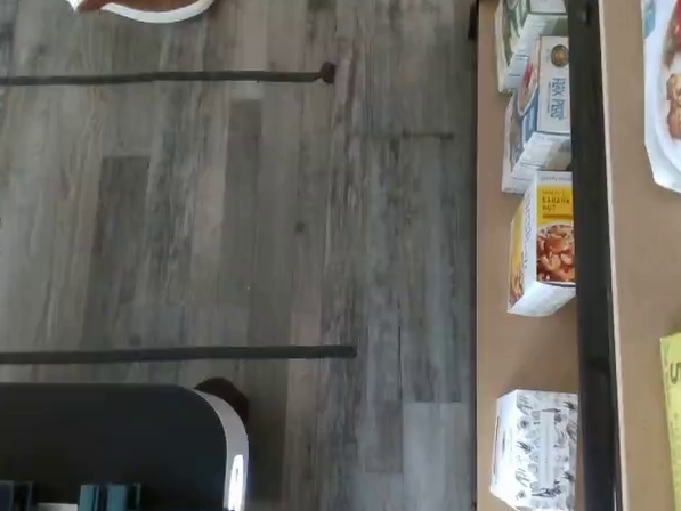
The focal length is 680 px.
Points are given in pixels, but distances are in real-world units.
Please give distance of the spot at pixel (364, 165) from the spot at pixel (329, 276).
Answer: ~7 inches
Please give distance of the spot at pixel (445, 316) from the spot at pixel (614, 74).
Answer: ~28 inches
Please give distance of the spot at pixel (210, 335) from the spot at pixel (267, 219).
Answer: ~8 inches
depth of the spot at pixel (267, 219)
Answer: ~43 inches
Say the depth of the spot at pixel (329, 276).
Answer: ~42 inches
